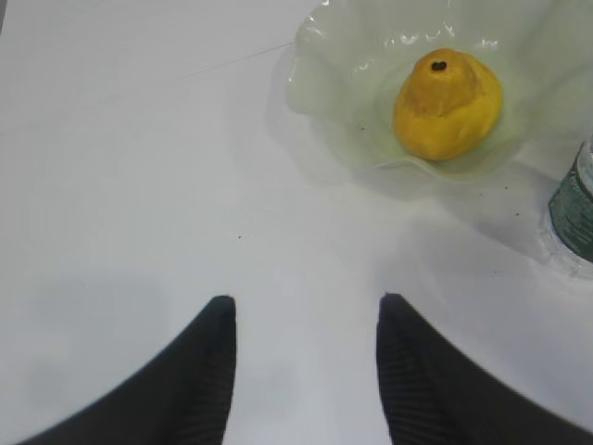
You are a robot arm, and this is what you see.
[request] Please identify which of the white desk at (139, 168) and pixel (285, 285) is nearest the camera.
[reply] pixel (285, 285)
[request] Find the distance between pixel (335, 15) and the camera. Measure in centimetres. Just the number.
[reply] 37.2
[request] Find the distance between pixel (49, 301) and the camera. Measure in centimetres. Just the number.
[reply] 35.7
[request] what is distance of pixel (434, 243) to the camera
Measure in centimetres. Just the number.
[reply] 31.2
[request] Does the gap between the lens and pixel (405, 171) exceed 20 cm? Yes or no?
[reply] Yes
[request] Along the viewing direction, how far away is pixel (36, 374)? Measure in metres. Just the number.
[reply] 0.330
